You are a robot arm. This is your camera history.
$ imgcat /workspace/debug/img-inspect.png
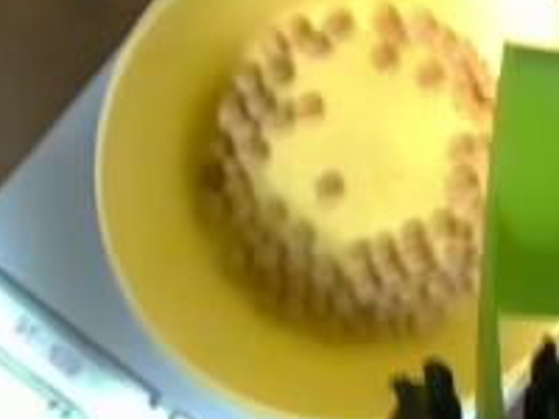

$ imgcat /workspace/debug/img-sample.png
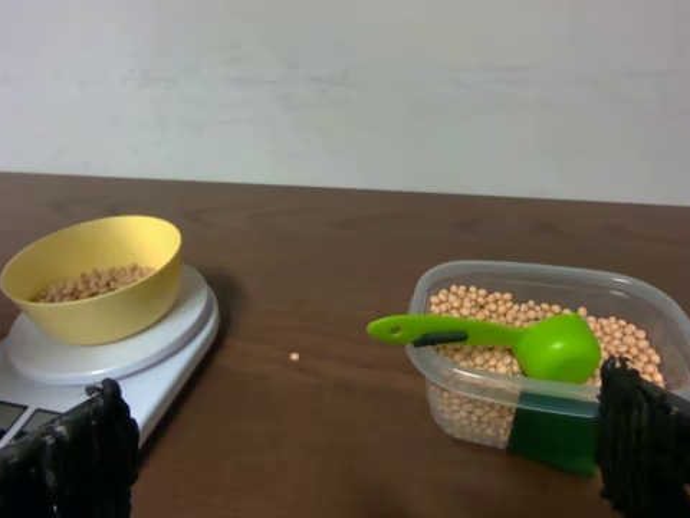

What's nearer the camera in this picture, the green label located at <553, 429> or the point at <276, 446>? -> The green label located at <553, 429> is closer to the camera.
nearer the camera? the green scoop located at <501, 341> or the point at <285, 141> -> The green scoop located at <501, 341> is in front.
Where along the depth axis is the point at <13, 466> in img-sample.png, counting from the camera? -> Around 6.7 cm.
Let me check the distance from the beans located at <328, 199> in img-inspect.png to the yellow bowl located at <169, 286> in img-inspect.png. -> Looks like 5.1 cm.
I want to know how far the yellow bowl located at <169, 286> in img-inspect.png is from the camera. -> It's about 22.2 cm away.
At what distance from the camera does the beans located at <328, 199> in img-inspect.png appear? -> Maybe 24.9 cm.
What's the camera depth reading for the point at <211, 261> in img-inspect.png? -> It's about 23.9 cm away.
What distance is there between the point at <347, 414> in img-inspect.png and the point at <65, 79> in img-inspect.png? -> Around 15.0 cm, point to point.
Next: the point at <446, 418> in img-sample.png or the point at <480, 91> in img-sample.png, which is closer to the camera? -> The point at <446, 418> in img-sample.png is closest.
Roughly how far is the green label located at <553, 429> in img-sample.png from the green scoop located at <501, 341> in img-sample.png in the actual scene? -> ~5.2 cm
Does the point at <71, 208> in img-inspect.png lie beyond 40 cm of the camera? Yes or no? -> no
